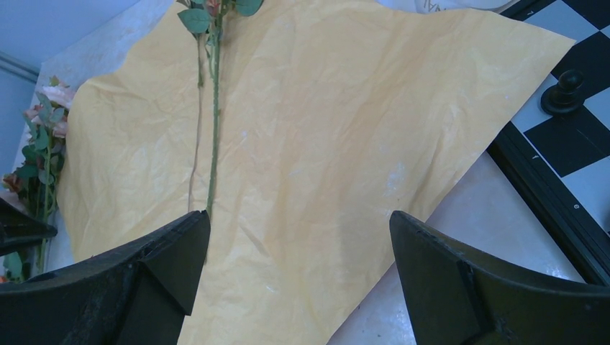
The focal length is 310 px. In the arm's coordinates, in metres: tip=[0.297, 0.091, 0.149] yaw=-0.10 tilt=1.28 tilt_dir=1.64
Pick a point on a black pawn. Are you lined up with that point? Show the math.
Black pawn: at (562, 100)
Where the gripper would land, going straight down: (367, 246)
Gap right in the image ≈ 0.134 m
Gap up in the image ≈ 0.073 m
Image right, in the arm's axes = (cos(yaw), sin(yaw)) = (cos(-0.10), sin(-0.10)) = (0.995, -0.100)
Image up, in the arm's axes = (-sin(yaw), cos(yaw)) = (0.100, 0.995)
Move = gap right × image right + gap up × image up = 0.134 × (0.995, -0.100) + 0.073 × (0.100, 0.995) = (0.141, 0.059) m
Goal = tip + move = (0.297, 0.091) + (0.141, 0.059) = (0.438, 0.150) m
Length of the move = √(0.141² + 0.059²) = 0.153 m
Lined up (within 0.02 m)? 0.153 ≥ 0.02, so no
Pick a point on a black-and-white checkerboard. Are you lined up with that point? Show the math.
Black-and-white checkerboard: at (549, 150)
Where the gripper would land, going straight down: (367, 246)
Gap right in the image ≈ 0.125 m
Gap up in the image ≈ 0.048 m
Image right, in the arm's axes = (cos(yaw), sin(yaw)) = (cos(-0.10), sin(-0.10)) = (0.995, -0.100)
Image up, in the arm's axes = (-sin(yaw), cos(yaw)) = (0.100, 0.995)
Move = gap right × image right + gap up × image up = 0.125 × (0.995, -0.100) + 0.048 × (0.100, 0.995) = (0.129, 0.035) m
Goal = tip + move = (0.297, 0.091) + (0.129, 0.035) = (0.426, 0.126) m
Length of the move = √(0.129² + 0.035²) = 0.134 m
Lined up (within 0.02 m)? 0.134 ≥ 0.02, so no
